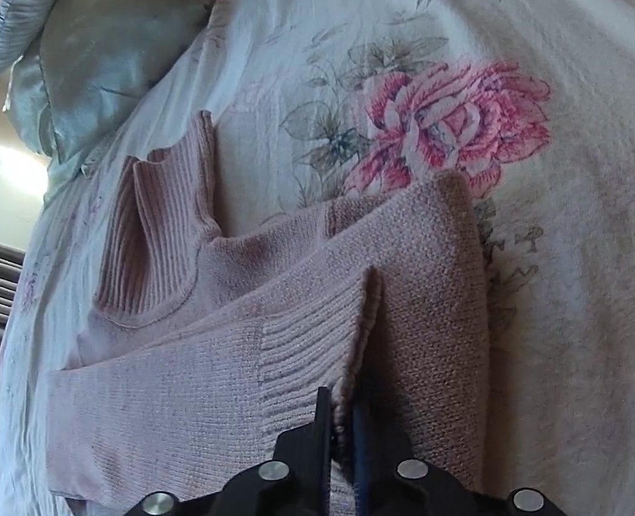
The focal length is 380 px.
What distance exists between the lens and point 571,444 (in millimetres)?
106

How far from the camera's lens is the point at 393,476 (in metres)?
0.07

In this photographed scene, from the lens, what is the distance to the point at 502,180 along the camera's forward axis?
16.1 cm

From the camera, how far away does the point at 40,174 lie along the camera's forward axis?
1521 millimetres

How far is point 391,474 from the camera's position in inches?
2.79

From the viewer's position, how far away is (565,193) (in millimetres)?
142

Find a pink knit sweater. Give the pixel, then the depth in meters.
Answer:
(419, 275), 0.130 meters

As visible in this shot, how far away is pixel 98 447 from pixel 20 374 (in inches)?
18.61

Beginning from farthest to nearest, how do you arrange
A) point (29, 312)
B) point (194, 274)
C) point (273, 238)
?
point (29, 312), point (194, 274), point (273, 238)

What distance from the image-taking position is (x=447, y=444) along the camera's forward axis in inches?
4.00

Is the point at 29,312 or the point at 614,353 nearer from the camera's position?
the point at 614,353

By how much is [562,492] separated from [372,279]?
115mm

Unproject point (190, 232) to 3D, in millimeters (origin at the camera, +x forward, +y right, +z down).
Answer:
(263, -92, -20)

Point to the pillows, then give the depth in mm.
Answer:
(108, 24), 505 mm

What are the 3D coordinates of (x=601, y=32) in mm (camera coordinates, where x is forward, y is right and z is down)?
(154, 174, -152)

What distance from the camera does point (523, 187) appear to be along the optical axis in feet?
0.51

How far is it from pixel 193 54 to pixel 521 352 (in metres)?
0.58

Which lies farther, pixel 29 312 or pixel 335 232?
pixel 29 312

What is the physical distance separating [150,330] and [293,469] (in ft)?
0.78
